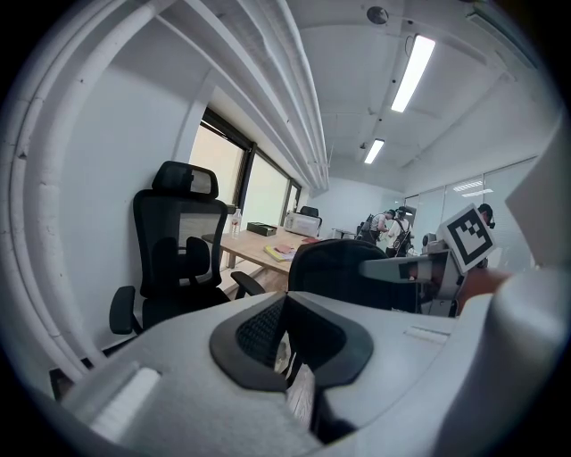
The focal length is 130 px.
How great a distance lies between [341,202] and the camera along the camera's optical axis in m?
4.411

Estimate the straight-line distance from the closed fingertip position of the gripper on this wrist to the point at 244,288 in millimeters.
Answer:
624

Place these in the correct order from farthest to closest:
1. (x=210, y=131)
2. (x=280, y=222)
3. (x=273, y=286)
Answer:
(x=280, y=222)
(x=273, y=286)
(x=210, y=131)

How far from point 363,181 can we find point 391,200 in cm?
117.4

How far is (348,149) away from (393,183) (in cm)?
200.6

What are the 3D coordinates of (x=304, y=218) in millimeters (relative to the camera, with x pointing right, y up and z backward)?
(241, 107, -1688)

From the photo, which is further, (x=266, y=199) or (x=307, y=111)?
(x=266, y=199)

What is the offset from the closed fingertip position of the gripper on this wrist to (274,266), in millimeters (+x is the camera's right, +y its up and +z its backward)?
(-69, -161, -598)

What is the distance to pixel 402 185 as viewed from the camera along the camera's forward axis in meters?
3.733

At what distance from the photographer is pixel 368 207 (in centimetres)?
414.9

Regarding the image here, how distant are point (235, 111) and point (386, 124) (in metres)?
3.116

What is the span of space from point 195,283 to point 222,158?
1.230 m

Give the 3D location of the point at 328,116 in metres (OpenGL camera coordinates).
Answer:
(0.944, 2.417, -2.394)

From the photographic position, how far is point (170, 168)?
0.541m

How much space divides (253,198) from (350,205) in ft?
11.707

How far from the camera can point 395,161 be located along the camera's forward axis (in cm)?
341.1

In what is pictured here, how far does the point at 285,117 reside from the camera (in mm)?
1264

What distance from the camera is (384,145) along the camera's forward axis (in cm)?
285.9

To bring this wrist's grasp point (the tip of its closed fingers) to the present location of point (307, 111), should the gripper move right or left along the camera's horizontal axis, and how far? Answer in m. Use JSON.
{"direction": "right", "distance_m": 0.201}

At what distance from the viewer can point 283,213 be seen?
10.679 ft

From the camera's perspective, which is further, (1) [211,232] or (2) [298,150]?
(2) [298,150]

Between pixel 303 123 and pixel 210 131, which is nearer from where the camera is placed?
pixel 210 131

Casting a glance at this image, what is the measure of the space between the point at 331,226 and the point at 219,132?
4212 mm

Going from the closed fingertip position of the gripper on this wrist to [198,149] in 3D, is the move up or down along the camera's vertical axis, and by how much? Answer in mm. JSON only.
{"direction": "up", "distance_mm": 743}

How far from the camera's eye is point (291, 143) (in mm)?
1880

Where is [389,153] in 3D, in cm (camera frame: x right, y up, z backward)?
(309.3, 219.9, -313.7)

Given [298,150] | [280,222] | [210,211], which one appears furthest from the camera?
[280,222]
